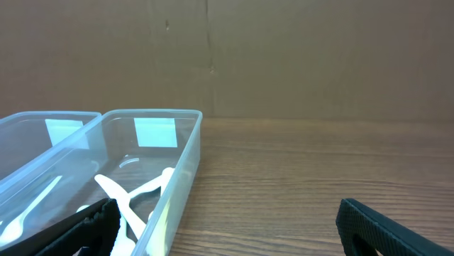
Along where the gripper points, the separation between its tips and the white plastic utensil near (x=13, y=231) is 15 centimeters.
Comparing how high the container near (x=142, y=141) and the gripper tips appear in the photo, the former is higher.
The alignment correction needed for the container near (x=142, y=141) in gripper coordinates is 17 centimeters left and 15 centimeters down.
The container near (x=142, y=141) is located 41 centimeters from the end effector's fingertips.
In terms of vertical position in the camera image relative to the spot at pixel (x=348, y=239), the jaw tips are further up.
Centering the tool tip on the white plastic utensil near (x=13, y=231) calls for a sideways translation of 28 centimeters left.
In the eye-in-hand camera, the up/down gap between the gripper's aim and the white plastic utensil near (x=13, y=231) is 18 centimeters down.
